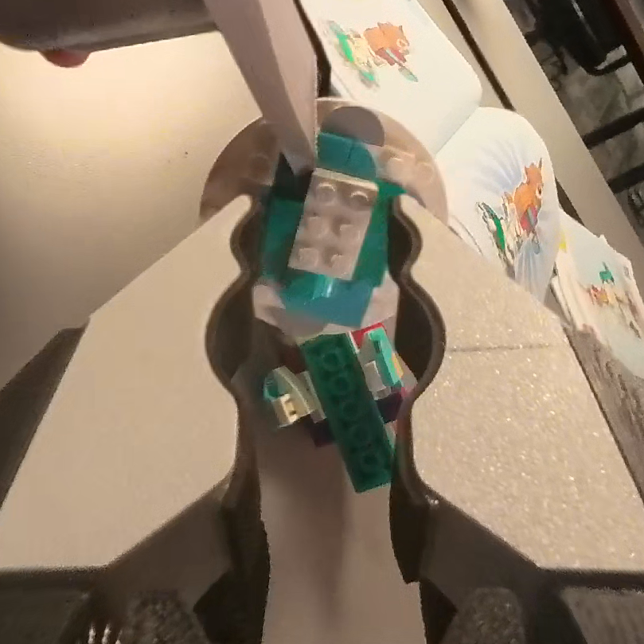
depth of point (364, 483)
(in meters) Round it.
0.20
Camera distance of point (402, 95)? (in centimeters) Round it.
33
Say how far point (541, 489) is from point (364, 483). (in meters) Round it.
0.13
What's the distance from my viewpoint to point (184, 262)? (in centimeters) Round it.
11
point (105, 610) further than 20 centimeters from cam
no
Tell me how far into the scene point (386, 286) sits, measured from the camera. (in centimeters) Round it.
16
